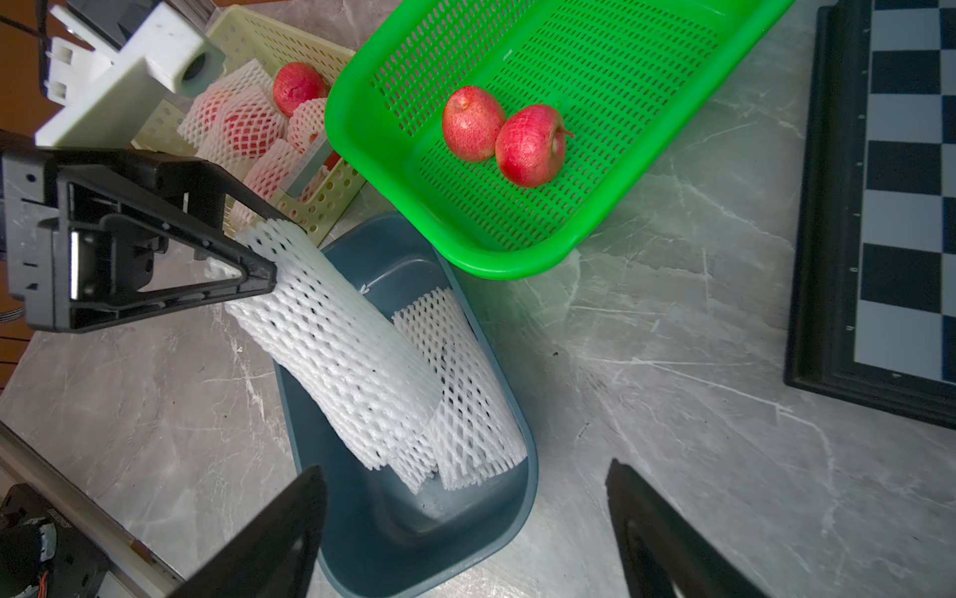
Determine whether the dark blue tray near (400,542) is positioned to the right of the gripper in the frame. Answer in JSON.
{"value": false}
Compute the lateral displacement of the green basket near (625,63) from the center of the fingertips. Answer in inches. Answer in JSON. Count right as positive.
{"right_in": 6.1}
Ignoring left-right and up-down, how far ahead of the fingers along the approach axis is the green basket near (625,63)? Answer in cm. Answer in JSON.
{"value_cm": 33.1}
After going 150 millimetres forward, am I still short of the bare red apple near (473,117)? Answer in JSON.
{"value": true}
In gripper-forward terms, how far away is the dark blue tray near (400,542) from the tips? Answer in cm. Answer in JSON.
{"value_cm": 9.3}
